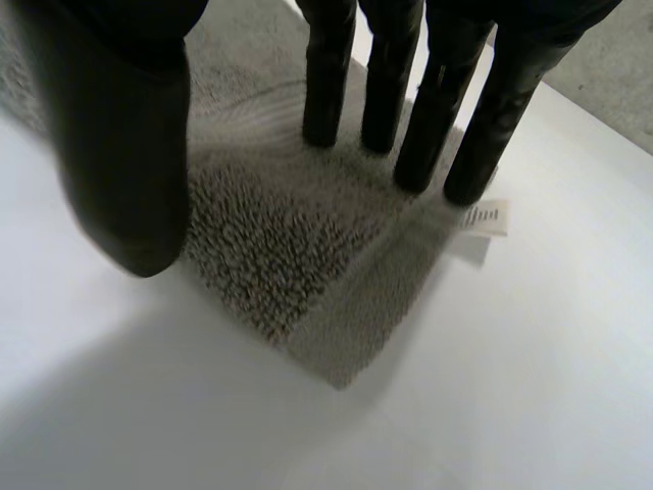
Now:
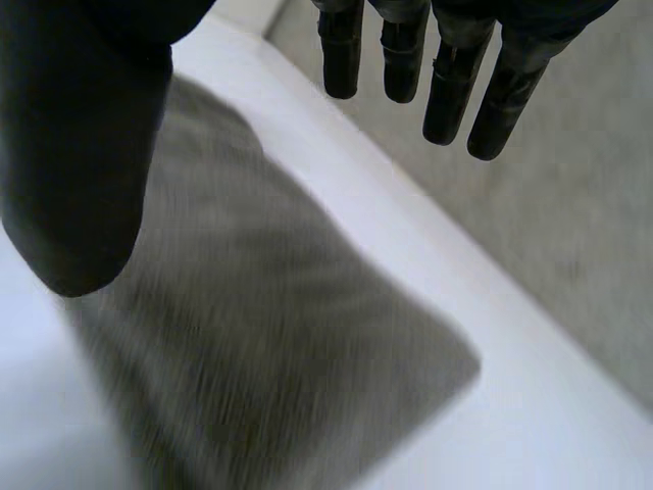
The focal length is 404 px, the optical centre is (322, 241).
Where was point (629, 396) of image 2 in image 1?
[553, 88]
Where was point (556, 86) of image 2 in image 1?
out of view
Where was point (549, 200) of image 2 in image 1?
out of view
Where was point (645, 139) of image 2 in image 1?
out of view
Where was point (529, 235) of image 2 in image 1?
out of view
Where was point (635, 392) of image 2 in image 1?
[559, 82]
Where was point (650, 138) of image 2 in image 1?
out of view
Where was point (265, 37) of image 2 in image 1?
out of view
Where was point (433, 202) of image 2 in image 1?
out of view
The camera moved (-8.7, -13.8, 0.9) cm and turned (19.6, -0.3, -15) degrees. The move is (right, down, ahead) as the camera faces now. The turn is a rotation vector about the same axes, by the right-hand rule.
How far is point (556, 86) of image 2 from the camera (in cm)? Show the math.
Same point in image 1: out of view, so can't triangulate
Depth by eye: about 56.9 cm
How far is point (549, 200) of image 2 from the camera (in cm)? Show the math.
Same point in image 1: out of view, so can't triangulate
Depth by eye: about 58.1 cm
